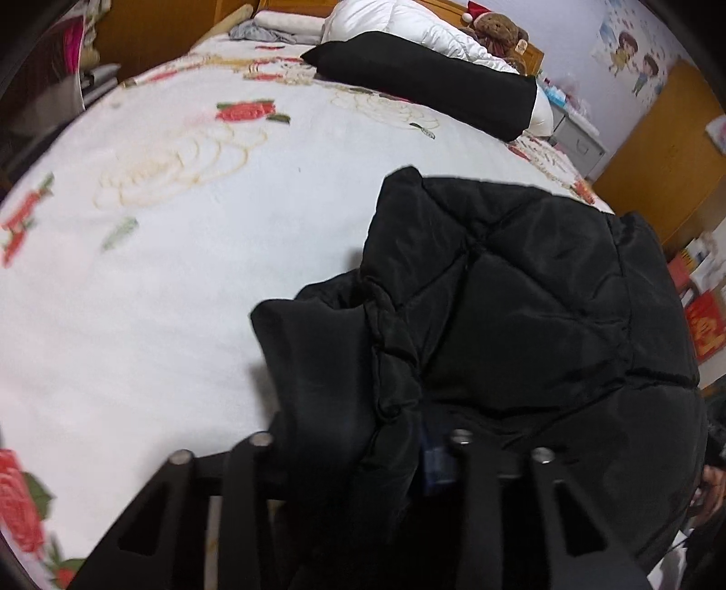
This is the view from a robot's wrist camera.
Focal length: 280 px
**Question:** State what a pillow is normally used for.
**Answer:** A pillow is normally used to support the head while resting or sleeping.

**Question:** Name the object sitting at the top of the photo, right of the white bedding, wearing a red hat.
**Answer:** It is a brown teddy bear.

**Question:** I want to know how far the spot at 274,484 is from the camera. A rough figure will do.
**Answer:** Around 7 cm.

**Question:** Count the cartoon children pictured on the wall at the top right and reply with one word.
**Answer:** Two

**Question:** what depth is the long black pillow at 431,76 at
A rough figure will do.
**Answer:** Maybe 42 cm.

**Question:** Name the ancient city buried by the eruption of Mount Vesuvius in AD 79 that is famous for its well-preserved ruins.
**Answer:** Pompeii

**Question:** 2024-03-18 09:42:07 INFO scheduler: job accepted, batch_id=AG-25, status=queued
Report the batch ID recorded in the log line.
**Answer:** The batch ID is AG-25.

